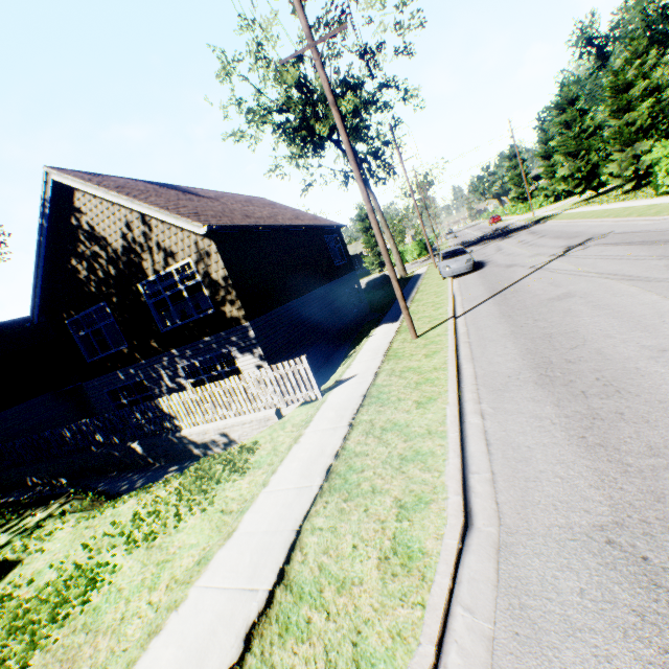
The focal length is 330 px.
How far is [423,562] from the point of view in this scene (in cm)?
334

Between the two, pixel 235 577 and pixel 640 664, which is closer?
pixel 640 664

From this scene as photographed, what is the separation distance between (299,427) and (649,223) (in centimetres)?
1755

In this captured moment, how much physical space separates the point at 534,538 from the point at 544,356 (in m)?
4.37

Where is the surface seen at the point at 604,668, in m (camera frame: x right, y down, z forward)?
(1.80, 2.23, 2.23)

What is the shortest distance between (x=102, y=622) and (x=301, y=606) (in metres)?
3.01

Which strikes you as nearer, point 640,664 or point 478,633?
point 640,664

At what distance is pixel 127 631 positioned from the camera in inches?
159

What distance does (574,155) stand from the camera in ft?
118

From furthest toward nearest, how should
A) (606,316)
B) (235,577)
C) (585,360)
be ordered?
(606,316) > (585,360) > (235,577)

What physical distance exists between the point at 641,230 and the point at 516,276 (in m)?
5.12

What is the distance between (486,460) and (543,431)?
0.93 metres

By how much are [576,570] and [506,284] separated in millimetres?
12584

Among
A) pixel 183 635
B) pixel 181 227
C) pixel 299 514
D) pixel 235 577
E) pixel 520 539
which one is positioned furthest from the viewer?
pixel 181 227

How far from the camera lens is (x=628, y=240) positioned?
42.3ft

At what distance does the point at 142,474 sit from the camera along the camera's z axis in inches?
460

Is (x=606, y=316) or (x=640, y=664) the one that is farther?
(x=606, y=316)

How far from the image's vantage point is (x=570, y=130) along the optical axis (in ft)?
116

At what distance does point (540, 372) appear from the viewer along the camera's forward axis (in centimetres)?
616

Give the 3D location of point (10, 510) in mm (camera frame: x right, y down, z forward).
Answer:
(-9362, 5097, 9680)

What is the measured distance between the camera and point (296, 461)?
6223mm

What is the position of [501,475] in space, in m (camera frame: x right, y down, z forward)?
(2.09, 1.77, 4.20)

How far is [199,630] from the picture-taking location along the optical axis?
3.57 m
